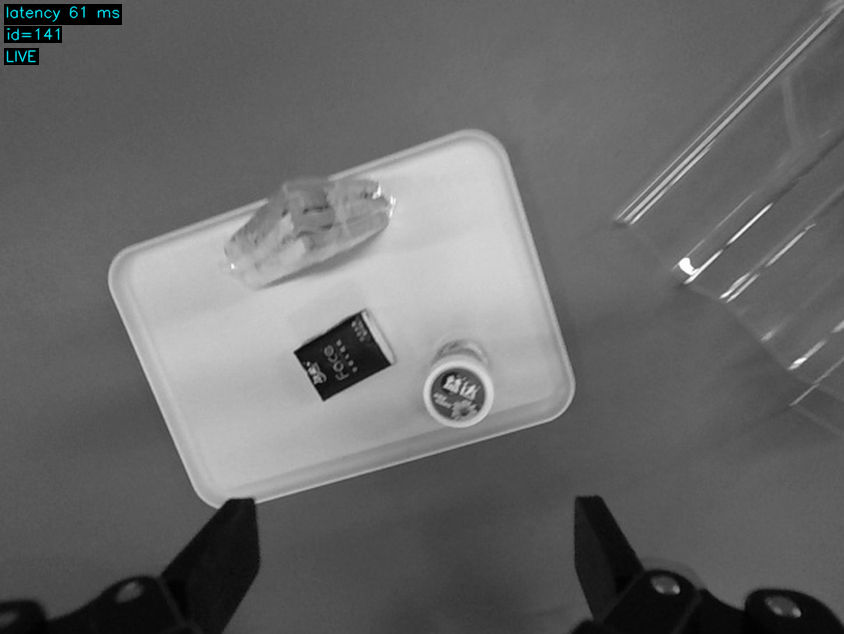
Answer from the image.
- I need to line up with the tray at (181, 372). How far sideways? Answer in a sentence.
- The lateral move that lines the hand up with the tray at (181, 372) is 253 mm to the left.
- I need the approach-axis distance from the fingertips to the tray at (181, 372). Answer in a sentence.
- The forward distance from the fingertips along the approach axis to the tray at (181, 372) is 354 mm.
